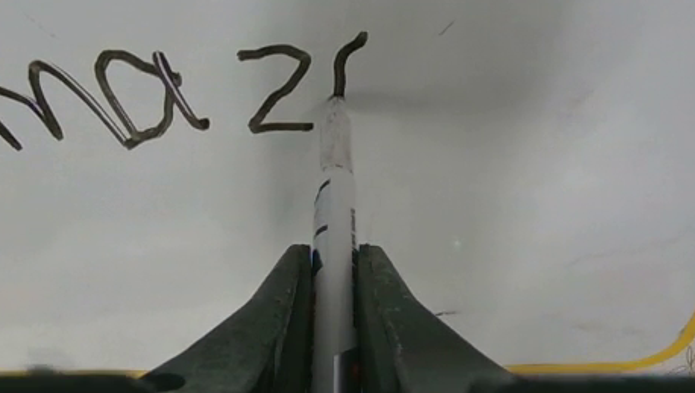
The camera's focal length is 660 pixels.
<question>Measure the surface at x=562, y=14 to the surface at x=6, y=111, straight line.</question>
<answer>0.156 metres</answer>
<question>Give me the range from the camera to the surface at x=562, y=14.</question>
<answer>0.166 metres</answer>
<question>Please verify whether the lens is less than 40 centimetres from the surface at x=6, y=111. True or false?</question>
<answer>true</answer>
